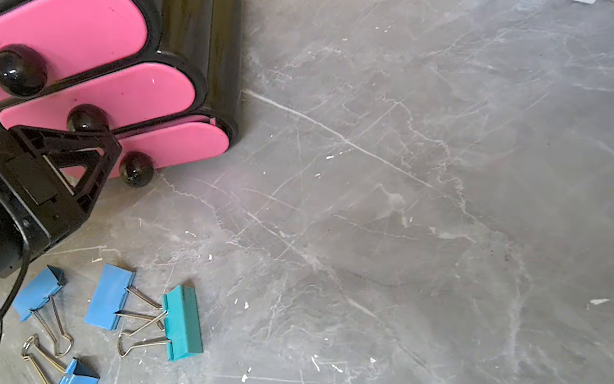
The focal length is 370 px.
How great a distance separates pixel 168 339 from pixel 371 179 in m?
0.201

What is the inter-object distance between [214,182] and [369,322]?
0.573ft

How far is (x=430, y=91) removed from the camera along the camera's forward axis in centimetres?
32.0

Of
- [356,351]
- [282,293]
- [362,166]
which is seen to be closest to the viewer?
[356,351]

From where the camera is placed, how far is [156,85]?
0.257 metres

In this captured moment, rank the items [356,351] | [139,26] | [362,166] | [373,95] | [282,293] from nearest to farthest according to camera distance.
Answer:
1. [139,26]
2. [356,351]
3. [282,293]
4. [362,166]
5. [373,95]

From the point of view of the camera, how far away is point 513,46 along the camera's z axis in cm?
32.0

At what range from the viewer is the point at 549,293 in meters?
0.248

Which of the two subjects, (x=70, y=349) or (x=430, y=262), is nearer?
(x=430, y=262)

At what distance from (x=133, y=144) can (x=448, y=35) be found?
278 mm

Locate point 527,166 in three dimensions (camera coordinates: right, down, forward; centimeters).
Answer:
(14.6, -1.5, 28.1)

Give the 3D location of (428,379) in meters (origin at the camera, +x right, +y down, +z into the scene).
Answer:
(0.074, 0.110, 0.240)

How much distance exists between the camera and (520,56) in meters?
0.315

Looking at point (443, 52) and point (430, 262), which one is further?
point (443, 52)

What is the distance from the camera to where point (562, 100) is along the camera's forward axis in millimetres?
295

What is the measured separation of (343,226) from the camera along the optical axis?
29.1 centimetres

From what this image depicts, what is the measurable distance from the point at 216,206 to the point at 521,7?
287 millimetres

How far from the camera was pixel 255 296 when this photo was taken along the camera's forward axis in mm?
283

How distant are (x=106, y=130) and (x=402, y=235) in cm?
23.6

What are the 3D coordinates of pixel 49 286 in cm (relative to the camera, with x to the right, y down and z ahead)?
(-24.8, 8.5, 31.1)

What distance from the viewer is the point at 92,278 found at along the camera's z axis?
32.2 cm

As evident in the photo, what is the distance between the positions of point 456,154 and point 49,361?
385 millimetres

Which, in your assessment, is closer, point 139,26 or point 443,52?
point 139,26
